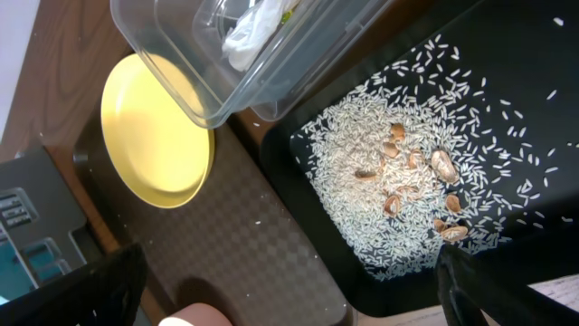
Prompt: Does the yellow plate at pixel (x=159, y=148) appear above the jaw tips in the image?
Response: Yes.

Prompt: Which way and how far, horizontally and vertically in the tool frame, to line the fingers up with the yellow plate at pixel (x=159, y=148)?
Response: To line the gripper up with the yellow plate at pixel (x=159, y=148) in its own frame, it should move 16.4cm to the left and 6.8cm down.

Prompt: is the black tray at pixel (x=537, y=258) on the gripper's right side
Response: Yes

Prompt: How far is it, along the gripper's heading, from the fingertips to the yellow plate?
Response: Depth-wise, along the approach, the yellow plate lies in front of the fingers by 27.4cm.

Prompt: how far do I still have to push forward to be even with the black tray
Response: Along the tool axis, the black tray sits beyond the tool tip by 9.0cm.

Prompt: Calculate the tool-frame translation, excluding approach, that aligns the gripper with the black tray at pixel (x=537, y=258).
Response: Aligning the claw with the black tray at pixel (x=537, y=258) in the gripper's frame takes 17.8cm to the right and 7.8cm down.

